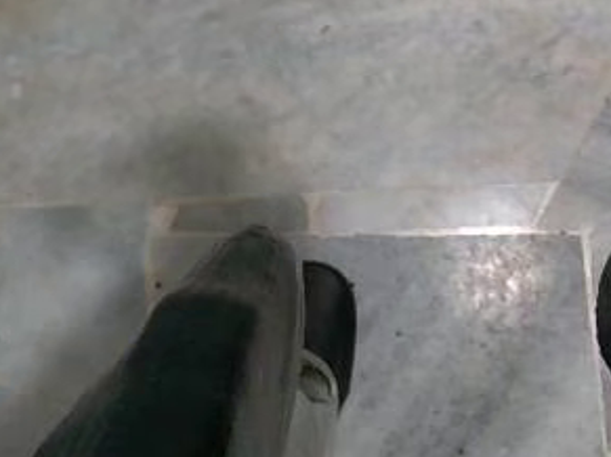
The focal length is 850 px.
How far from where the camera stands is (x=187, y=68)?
2.126ft

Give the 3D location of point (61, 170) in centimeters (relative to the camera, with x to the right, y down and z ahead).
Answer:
(-18.1, -4.3, 65.7)

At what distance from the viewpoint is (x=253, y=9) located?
643mm

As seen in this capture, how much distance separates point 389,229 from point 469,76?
0.423 ft

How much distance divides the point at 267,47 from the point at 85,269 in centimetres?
21.5

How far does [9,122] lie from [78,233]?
100 millimetres

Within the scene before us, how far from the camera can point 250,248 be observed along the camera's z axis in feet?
0.304

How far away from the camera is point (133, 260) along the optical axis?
2.134ft

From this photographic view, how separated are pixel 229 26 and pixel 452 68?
0.170 metres

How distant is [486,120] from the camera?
62.5cm

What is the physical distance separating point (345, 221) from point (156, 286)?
14.9 centimetres

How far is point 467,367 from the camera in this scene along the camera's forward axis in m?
0.616

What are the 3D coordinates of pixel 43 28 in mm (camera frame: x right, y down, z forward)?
(-197, -152, 659)

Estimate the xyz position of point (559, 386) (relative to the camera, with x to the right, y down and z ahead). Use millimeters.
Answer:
(185, 115, 606)

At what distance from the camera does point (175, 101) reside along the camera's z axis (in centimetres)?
64.9

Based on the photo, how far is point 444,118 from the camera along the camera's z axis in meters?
0.628

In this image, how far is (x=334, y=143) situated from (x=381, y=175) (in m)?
0.042

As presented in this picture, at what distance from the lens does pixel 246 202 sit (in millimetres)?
643
